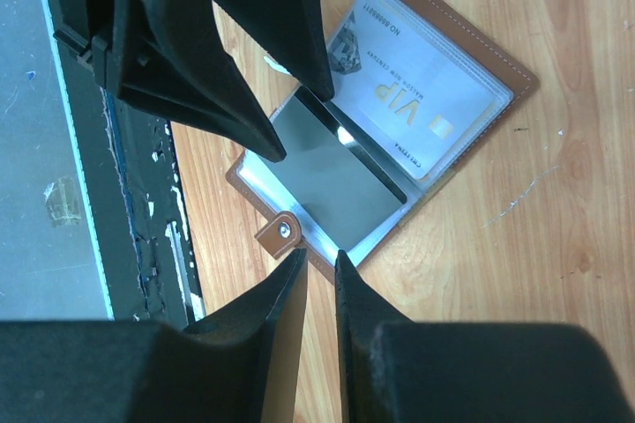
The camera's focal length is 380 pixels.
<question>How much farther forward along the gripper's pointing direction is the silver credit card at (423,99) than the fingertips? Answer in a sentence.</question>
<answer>Along the gripper's pointing direction, the silver credit card at (423,99) lies ahead of the fingertips by 8.5 centimetres.</answer>
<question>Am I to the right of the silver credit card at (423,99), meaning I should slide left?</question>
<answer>Nope</answer>
